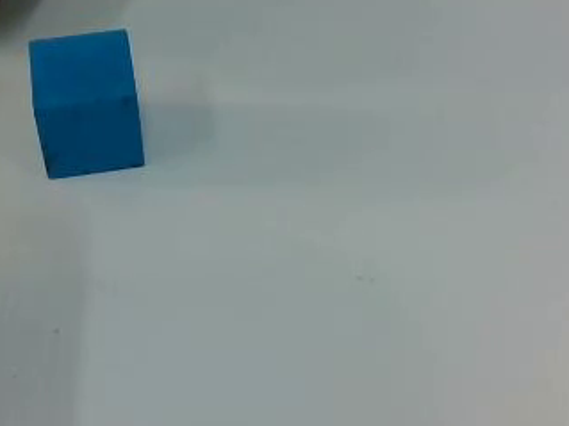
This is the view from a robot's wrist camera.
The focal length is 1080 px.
The Euclidean distance from the surface at (534,312) to the blue cube at pixel (86,100) measures nine inches.
distance from the surface at (555,173) to the surface at (127,311) is roughly eight inches
Looking through the camera, the surface at (518,255) is about twenty inches away.
The distance between the lens and the blue cube at pixel (86,100) is twenty inches.
The camera is separated from the surface at (534,312) by nineteen inches.
By my estimate, the surface at (555,173) is twenty-one inches from the camera.
